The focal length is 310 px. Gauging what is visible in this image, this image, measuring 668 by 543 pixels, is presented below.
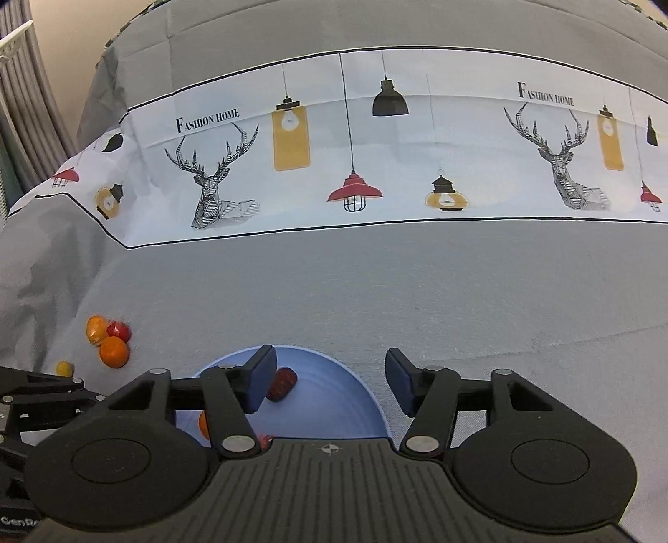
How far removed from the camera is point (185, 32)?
394 millimetres

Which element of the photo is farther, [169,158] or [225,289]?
[169,158]

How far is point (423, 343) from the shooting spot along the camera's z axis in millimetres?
281

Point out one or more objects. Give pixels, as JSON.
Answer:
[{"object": "curtain", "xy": [24, 104]}]

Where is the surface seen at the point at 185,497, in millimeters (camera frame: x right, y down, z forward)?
(-24, 35, 37)

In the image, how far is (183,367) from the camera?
0.974 ft

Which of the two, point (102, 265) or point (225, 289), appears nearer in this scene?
point (225, 289)

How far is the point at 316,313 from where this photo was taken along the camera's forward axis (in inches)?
12.87

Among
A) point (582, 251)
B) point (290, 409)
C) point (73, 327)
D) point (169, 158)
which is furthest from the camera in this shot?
point (169, 158)

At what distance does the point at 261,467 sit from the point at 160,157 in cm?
62.5

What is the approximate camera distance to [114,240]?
0.456 m

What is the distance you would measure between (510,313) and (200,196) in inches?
20.13

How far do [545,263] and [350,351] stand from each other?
0.266 meters

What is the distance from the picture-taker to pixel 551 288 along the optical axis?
29.4 cm

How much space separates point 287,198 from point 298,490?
0.467m

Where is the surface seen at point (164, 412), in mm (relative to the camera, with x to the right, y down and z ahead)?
(-42, 33, 64)

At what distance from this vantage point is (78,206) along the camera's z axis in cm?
38.4

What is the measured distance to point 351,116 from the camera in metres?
0.449
